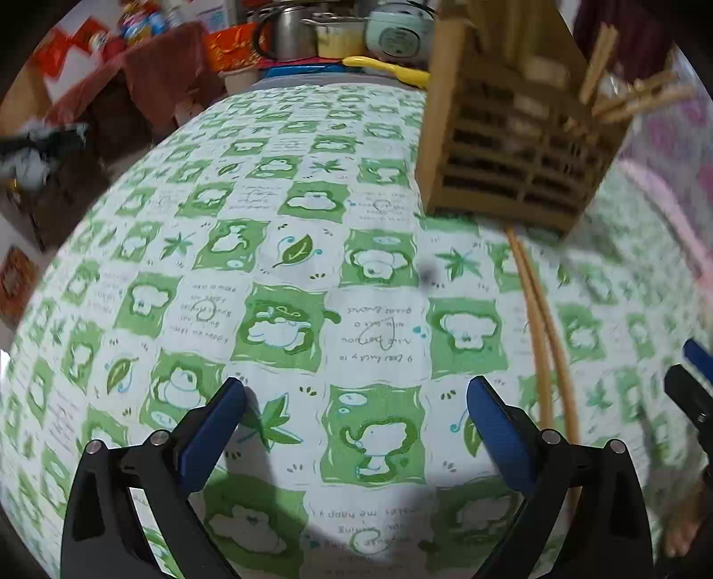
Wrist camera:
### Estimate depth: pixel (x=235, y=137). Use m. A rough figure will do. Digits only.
0.25

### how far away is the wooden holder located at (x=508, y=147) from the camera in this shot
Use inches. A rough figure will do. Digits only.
5

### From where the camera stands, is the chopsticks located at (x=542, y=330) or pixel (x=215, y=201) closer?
chopsticks located at (x=542, y=330)

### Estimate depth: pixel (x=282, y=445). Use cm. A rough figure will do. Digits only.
10

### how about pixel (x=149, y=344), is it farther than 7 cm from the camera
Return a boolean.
true

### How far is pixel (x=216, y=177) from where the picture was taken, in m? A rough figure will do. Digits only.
0.20

